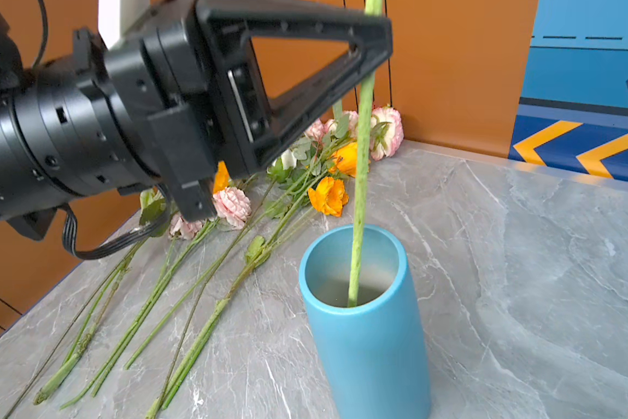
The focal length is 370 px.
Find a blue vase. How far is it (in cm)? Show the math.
Pixel: (369, 340)
Endpoints: (316, 347), (420, 322)
Apparent size = √((420 − 316)² + (347 − 322)²) = 107 px
Actual size ≈ 7.4 cm
Depth = focal length × actual size / apparent size = 370 × 7.4 / 107 = 25.6 cm
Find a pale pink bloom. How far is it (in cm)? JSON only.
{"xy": [383, 115], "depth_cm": 60.7}
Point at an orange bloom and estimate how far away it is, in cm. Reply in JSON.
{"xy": [329, 197], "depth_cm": 56.5}
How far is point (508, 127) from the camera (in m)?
0.561
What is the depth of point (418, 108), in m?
0.632
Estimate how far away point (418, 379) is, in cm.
30.3
